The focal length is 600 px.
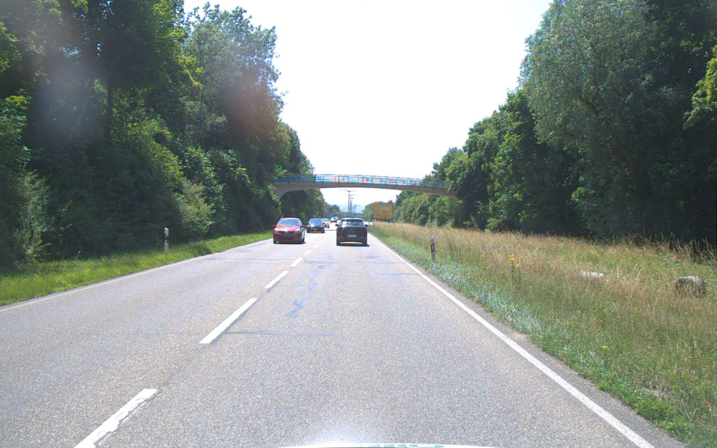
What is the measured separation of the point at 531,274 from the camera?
549 inches

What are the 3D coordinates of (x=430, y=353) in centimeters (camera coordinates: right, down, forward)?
(76, 146, 694)

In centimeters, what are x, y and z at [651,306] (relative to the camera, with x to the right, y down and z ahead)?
(420, 121, 883)

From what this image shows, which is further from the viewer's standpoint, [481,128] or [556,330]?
[481,128]

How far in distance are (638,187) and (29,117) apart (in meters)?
29.2

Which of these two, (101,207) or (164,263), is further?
(101,207)

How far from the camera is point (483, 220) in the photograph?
7174 centimetres

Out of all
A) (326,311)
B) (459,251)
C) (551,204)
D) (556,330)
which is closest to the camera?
(556,330)

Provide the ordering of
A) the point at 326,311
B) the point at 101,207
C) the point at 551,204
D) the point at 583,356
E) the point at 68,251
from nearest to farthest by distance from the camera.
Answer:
the point at 583,356 < the point at 326,311 < the point at 68,251 < the point at 101,207 < the point at 551,204

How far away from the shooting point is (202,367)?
611cm

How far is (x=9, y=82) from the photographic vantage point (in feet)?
74.1

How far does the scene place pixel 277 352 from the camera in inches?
268

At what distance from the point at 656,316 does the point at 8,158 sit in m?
16.9

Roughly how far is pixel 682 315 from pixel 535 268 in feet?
22.0

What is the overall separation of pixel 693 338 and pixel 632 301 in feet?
5.78

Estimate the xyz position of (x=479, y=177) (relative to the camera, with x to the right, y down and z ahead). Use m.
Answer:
(13.82, -4.86, 72.44)

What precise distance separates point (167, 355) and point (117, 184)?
2233 cm

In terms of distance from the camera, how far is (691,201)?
37.3 m

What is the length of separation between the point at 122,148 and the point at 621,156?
26.3 metres

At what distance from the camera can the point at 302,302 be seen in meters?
11.0

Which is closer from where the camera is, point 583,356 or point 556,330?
point 583,356

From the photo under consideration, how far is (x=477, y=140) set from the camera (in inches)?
2933

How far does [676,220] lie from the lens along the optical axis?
31390mm
